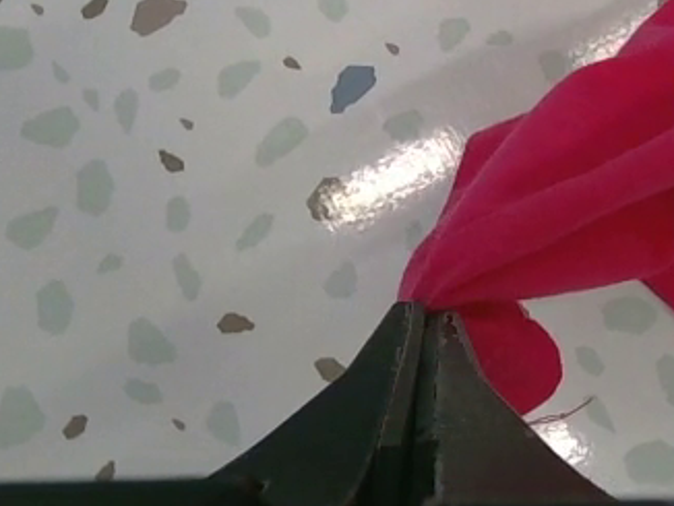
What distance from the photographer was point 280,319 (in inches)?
11.23

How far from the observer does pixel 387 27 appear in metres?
0.26

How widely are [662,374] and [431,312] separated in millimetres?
148

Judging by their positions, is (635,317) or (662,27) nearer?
(662,27)

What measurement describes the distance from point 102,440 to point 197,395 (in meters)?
0.04

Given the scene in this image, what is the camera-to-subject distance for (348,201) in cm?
27.3

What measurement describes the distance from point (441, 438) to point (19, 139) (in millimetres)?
253

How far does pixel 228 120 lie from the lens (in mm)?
280

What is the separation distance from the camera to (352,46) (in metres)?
0.27

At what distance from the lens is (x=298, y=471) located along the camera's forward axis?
3.13 inches

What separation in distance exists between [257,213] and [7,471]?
0.14m

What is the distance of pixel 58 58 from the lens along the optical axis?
0.29m

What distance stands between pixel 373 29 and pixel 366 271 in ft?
0.26

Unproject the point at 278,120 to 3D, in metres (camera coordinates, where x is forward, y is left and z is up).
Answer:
(0.275, 0.019, 0.045)

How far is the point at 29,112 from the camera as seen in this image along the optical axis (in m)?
0.30

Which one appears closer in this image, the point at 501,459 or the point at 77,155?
the point at 501,459

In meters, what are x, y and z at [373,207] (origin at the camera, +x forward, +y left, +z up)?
(0.271, -0.013, 0.015)

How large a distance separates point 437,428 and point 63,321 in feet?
0.79

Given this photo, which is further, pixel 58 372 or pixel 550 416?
pixel 58 372

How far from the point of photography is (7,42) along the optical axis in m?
0.30

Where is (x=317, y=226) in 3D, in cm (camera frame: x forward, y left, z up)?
(27.7, 0.6, 0.9)

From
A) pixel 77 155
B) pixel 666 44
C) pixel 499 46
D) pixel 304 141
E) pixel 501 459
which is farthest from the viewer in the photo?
pixel 77 155

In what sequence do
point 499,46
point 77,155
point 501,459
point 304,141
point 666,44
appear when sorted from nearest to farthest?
point 501,459, point 666,44, point 499,46, point 304,141, point 77,155
